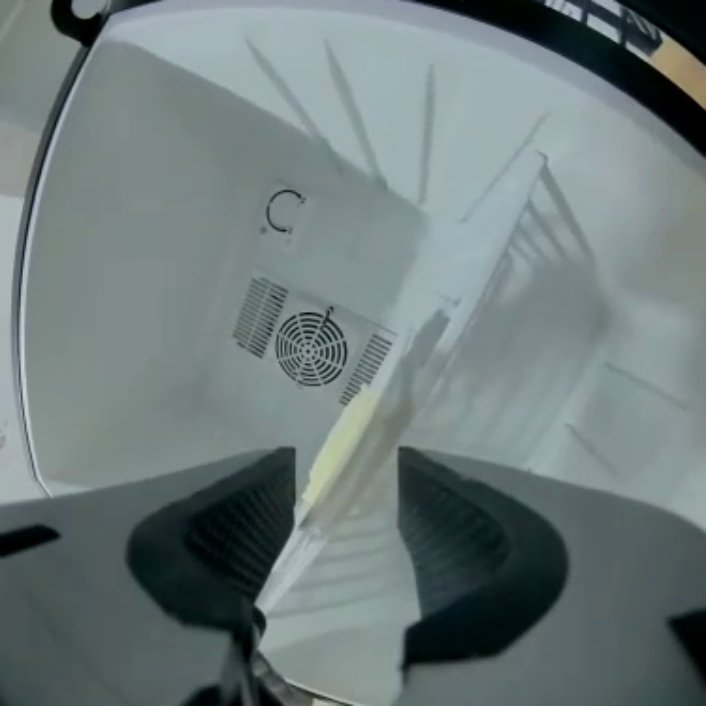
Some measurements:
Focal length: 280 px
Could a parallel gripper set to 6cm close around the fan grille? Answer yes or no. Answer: no
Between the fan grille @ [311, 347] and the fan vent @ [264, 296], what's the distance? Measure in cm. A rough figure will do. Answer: 8cm
